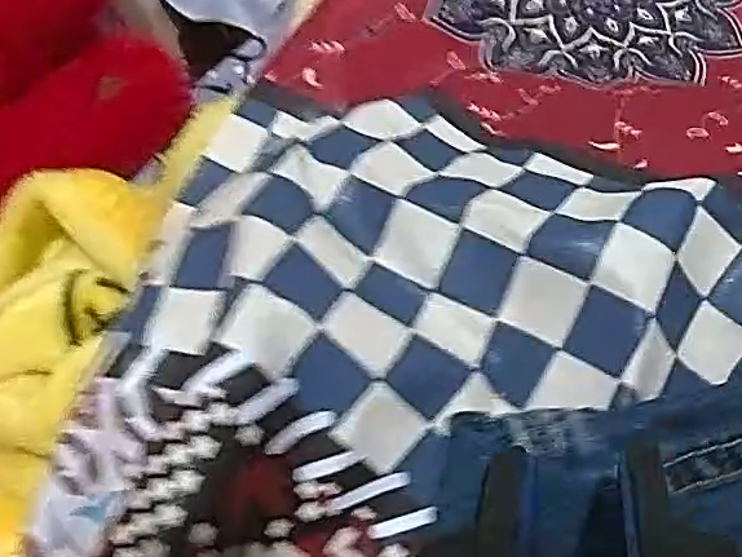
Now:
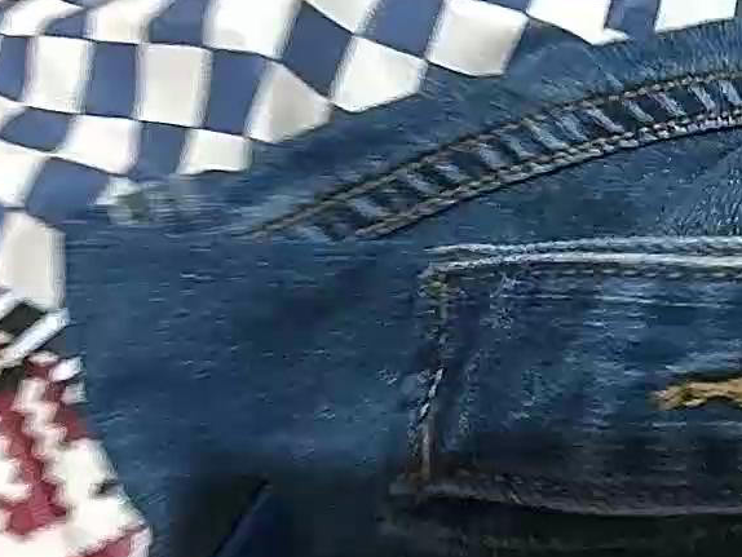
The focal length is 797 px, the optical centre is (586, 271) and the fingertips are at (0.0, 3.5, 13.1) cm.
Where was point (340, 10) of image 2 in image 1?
[698, 276]
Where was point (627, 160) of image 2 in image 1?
out of view
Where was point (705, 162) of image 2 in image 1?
out of view
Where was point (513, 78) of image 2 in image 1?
out of view
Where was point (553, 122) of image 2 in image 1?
out of view
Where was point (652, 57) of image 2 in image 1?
out of view
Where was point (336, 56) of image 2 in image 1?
[688, 316]
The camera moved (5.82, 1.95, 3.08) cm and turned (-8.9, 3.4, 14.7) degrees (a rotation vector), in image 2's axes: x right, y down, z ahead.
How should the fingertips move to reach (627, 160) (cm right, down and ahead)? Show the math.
Same point in image 1: out of view, so can't triangulate
Depth ≈ 13.8 cm
Right of the camera = (x − centre x) × depth / focal length = (627 − 586) × 13.8 / 797 = 0.7 cm
Down from the camera = (y − centre y) × depth / focal length = (160 − 271) × 13.8 / 797 = -1.9 cm
From the fingertips = (right, down, depth) − fingertips = (0.7, -1.9, 13.8) − (0.0, 3.5, 13.1) = (0.7, -5.4, 0.7) cm
Would closing now pinch that exact spot? no
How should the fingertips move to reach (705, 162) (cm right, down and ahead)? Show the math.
Same point in image 1: out of view, so can't triangulate
Depth ≈ 13.9 cm
Right of the camera = (x − centre x) × depth / focal length = (705 − 586) × 13.9 / 797 = 2.1 cm
Down from the camera = (y − centre y) × depth / focal length = (162 − 271) × 13.9 / 797 = -1.9 cm
From the fingertips = (right, down, depth) − fingertips = (2.1, -1.9, 13.9) − (0.0, 3.5, 13.1) = (2.1, -5.4, 0.8) cm
Would closing now pinch that exact spot? no
